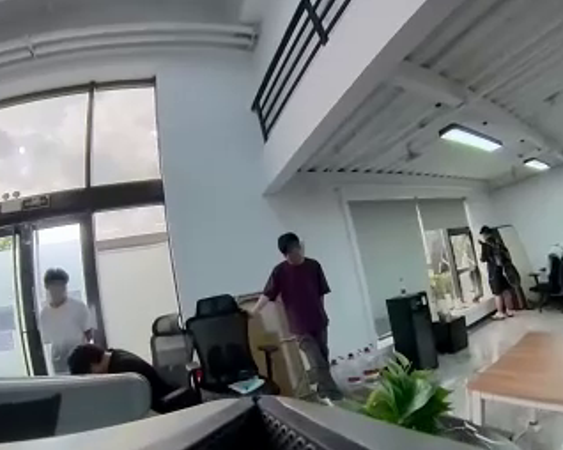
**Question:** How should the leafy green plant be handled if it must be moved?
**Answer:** It should be lifted gently from its base, without pulling on or crushing the leaves.

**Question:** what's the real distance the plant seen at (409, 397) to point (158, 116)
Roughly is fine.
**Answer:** approximately 3.7 m

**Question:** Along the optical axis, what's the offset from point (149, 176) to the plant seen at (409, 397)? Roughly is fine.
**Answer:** approximately -2.7 m

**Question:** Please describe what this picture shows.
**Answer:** The picture shows a bright, high-ceilinged indoor space with several people, black office chairs, a green plant, a wooden-topped table and large windows.

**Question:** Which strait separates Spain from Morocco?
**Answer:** The Strait of Gibraltar

